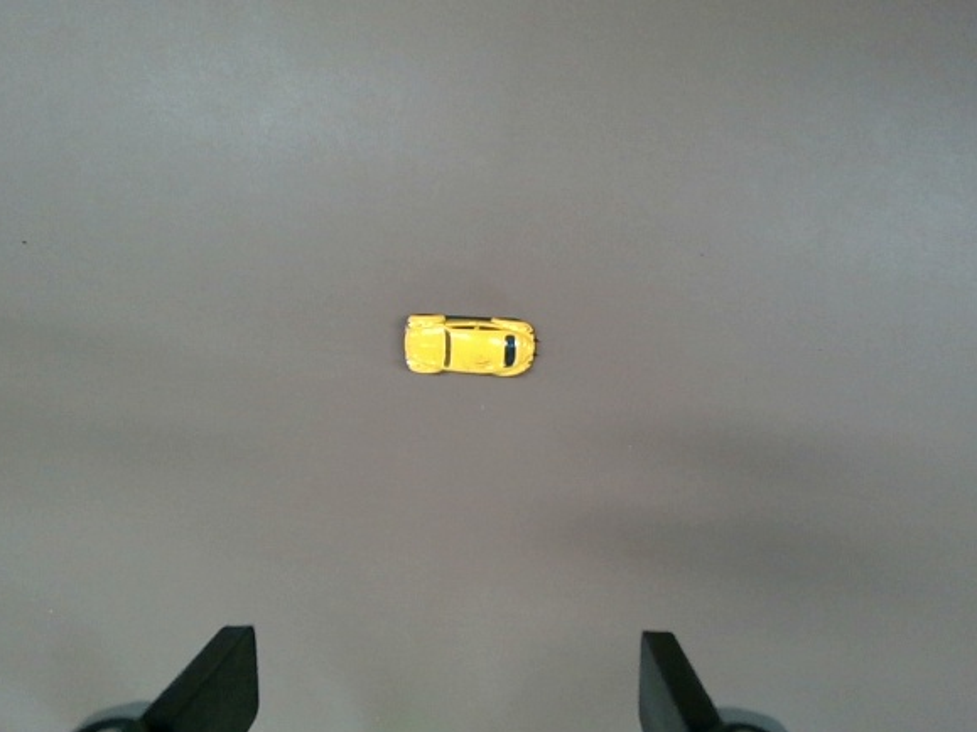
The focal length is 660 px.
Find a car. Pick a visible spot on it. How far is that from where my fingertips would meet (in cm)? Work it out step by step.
Where the fingertips would meet: pixel (454, 645), depth ≈ 16.4 cm
Car: pixel (471, 349), depth ≈ 51.9 cm
Ahead = object depth − fingertip depth = 51.9 − 16.4 = 35.5 cm
Right of the fingertips ≈ -0.9 cm
Down from the fingertips ≈ -10.5 cm
Straight-line distance = √(ahead² + right² + down²) = √(35.5² + (-0.9)² + (-10.5)²) = 37.0 cm
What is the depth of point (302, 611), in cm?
61.9
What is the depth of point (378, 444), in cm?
57.7
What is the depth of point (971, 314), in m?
0.53
